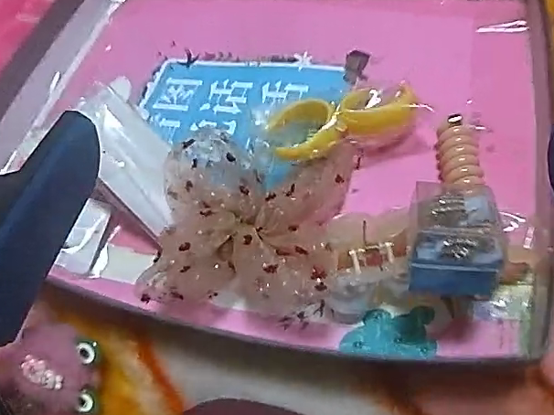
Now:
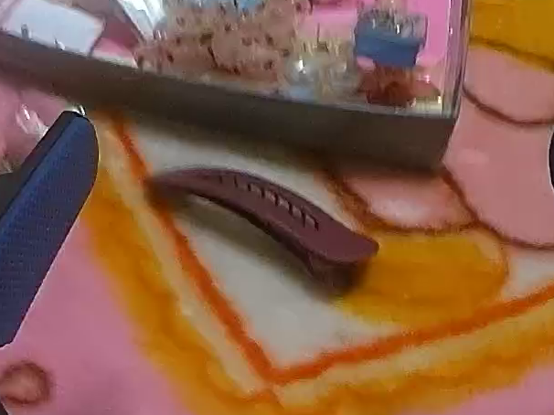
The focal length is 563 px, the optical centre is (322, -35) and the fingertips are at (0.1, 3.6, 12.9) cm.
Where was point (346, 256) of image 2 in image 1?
out of view
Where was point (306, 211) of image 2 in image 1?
out of view
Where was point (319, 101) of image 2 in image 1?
[372, 353]
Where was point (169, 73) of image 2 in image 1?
[183, 320]
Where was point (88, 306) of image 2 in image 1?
out of view
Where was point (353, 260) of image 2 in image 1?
out of view
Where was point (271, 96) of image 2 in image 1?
[315, 346]
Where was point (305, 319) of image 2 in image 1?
out of view
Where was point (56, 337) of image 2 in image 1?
out of view
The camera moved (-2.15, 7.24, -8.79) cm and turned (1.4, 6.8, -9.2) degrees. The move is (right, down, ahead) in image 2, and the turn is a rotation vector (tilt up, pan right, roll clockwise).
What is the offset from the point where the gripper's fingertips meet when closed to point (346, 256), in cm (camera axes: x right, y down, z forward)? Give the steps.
Match in image 1: out of view, so can't triangulate
Estimated depth ≈ 19.3 cm
Right of the camera ≈ 0.9 cm
Down from the camera ≈ 11.1 cm
From the fingertips = (right, down, depth) - fingertips = (0.9, 11.1, 19.3) - (0.1, 3.6, 12.9) = (0.8, 7.5, 6.4) cm
Would closing now pinch that exact spot? no
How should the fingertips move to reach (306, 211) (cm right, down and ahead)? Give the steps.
Match in image 1: out of view, so can't triangulate
Estimated depth ≈ 21.0 cm
Right of the camera ≈ -0.6 cm
Down from the camera ≈ 9.9 cm
From the fingertips = (right, down, depth) - fingertips = (-0.6, 9.9, 21.0) - (0.1, 3.6, 12.9) = (-0.7, 6.3, 8.1) cm
Would closing now pinch that exact spot? no
